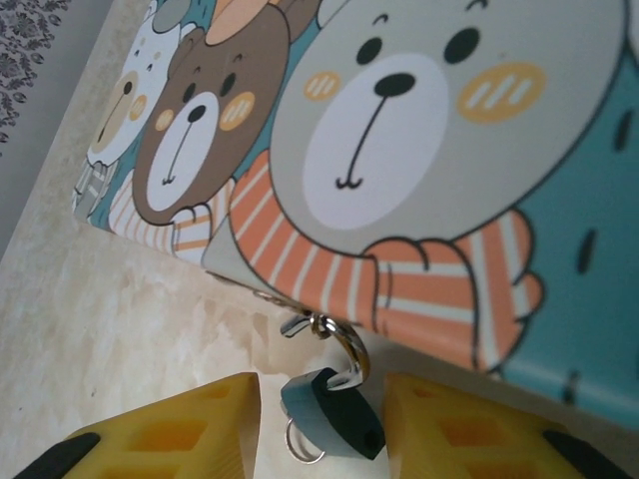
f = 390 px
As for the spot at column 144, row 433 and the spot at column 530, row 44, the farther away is the spot at column 144, row 433.
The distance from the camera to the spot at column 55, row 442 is twenty-four centimetres.
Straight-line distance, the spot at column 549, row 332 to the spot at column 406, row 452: five centimetres.
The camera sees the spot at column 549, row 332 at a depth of three centimetres.
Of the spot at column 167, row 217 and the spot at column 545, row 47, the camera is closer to the spot at column 545, row 47.
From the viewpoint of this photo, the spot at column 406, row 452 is seven centimetres away.
